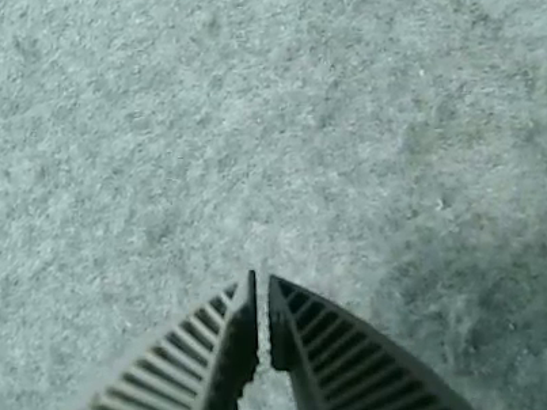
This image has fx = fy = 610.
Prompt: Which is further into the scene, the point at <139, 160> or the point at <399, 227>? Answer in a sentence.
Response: Of the point at <139, 160> and the point at <399, 227>, the more remote from the camera is the point at <139, 160>.

